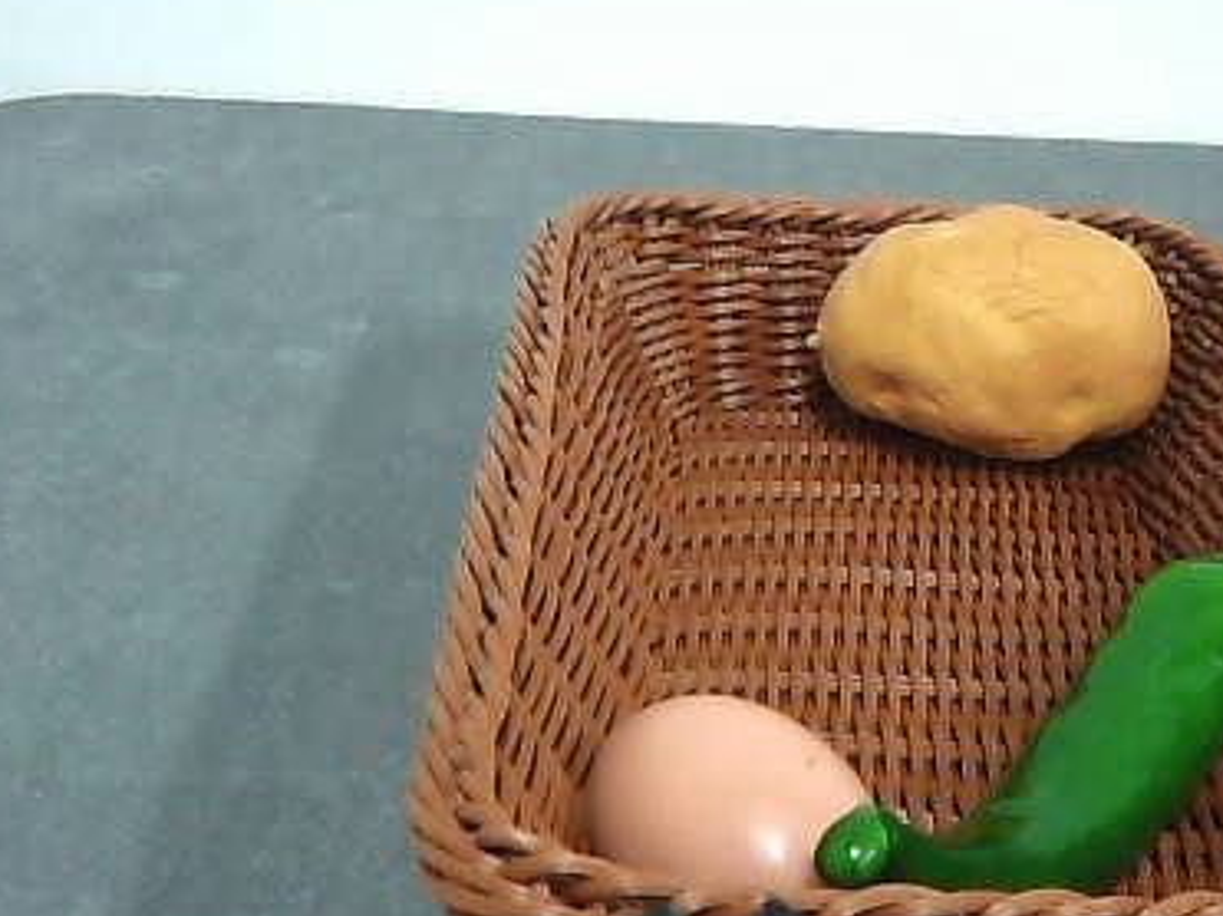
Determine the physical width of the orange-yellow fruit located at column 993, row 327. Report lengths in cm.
About 6.3 cm across.
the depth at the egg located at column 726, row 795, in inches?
Around 9.4 in.
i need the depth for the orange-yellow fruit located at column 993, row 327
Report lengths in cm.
It's 37.4 cm away.
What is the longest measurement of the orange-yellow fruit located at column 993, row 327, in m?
About 0.093 m.
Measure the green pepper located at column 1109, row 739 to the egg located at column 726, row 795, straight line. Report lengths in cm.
Best guess: 7.9 cm.
